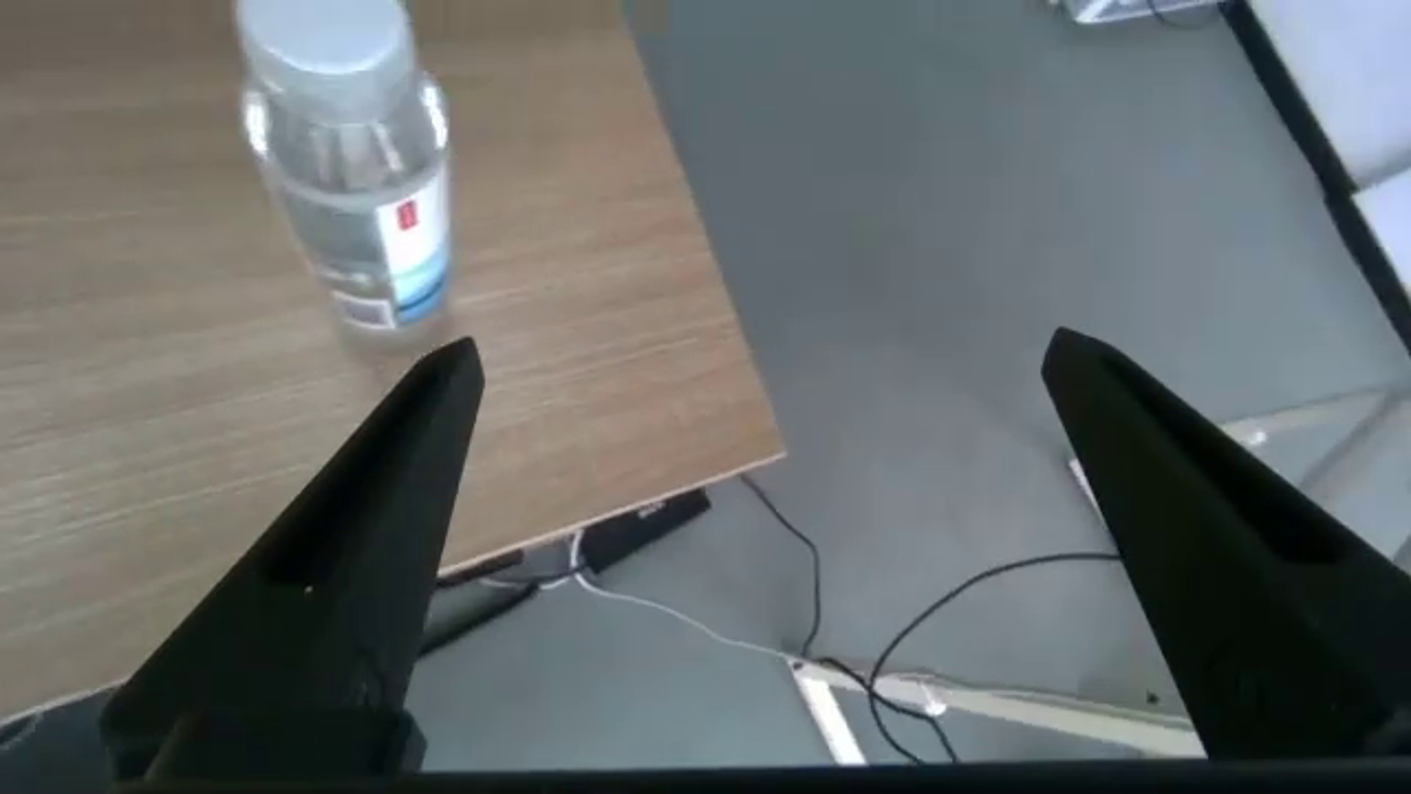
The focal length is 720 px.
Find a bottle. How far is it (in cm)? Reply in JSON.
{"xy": [340, 102], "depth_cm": 20.4}
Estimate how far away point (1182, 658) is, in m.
0.09
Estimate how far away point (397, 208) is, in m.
0.23
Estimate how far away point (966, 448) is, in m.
1.36
